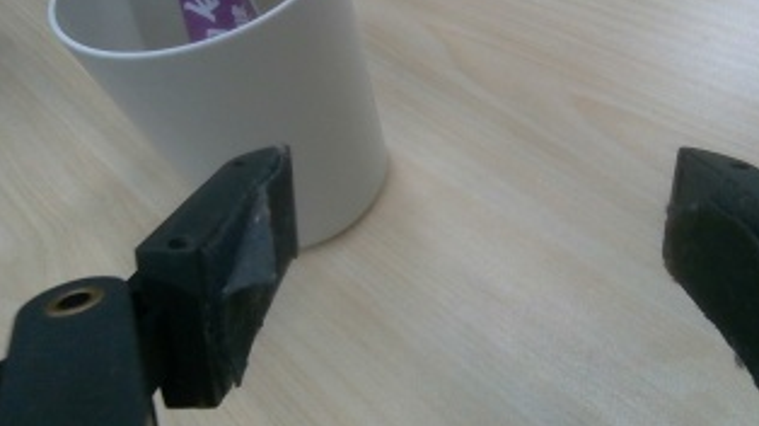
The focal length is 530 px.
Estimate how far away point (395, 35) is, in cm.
26.6
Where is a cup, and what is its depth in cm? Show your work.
Position in the image: (235, 93)
Edges: (121, 106), (361, 50)
Size in the image = sqrt((361 - 121)**2 + (106 - 50)**2) = 246 px
Actual size ~ 6.5 cm
Distance from the camera = focal length * actual size / size in the image = 530 * 6.5 / 246 = 14.0 cm
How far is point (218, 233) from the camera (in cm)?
6.9
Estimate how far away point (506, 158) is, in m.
0.208
